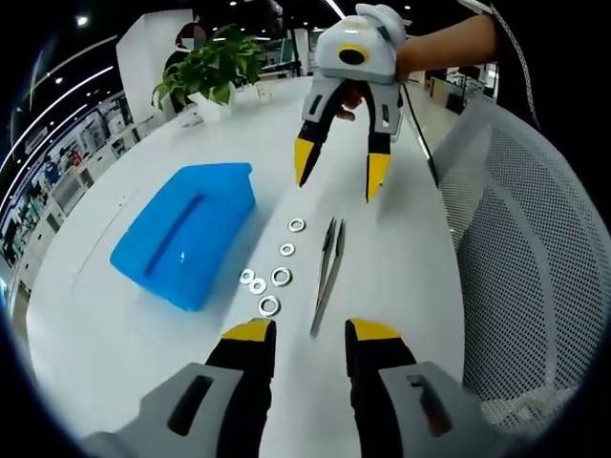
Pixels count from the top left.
Query: Give me the depth of the blue plastic container at pixel [183, 232].
Result: 0.218 meters
Query: How far off is pixel [436, 343] from whoever took this picture?
Result: 0.119 meters
Query: Depth reading at pixel [253, 182]?
Result: 0.278 meters
Query: From where the camera stands, is pixel [259, 223] or pixel [291, 293] closer?
Result: Pixel [291, 293]
